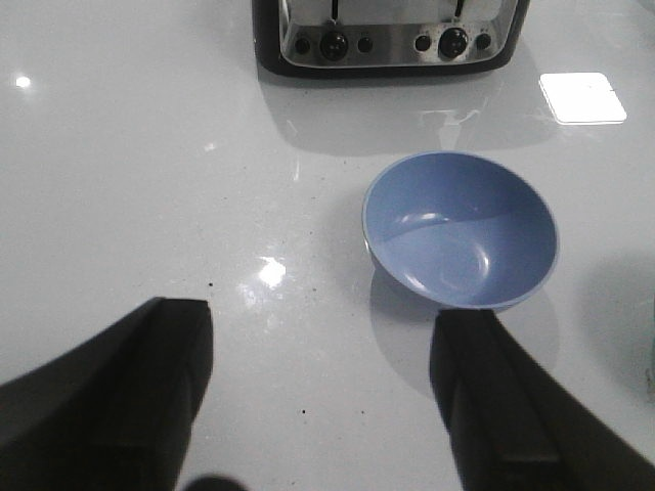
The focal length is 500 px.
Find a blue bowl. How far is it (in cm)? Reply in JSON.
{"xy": [461, 232], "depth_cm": 40.4}
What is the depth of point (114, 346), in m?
0.089
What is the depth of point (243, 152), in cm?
46.0
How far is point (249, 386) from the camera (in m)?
0.332
